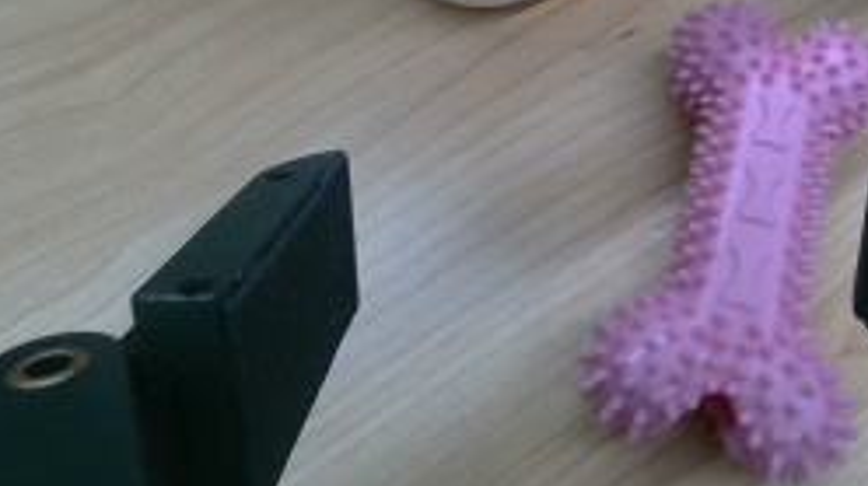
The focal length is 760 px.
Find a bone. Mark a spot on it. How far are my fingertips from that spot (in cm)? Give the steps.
Where the fingertips would meet: pixel (600, 208), depth ≈ 11.4 cm
Bone: pixel (754, 232), depth ≈ 17.1 cm
Forward = object depth - fingertip depth = 17.1 - 11.4 = 5.7 cm
Right of the fingertips ≈ 3.9 cm
Down from the fingertips ≈ 0.9 cm
Total distance = sqrt(forward^2 + right^2 + down^2) = sqrt(5.7^2 + 3.9^2 + 0.9^2) = 7.0 cm
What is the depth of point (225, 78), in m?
0.225
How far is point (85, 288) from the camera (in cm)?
19.5
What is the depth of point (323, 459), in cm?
17.7
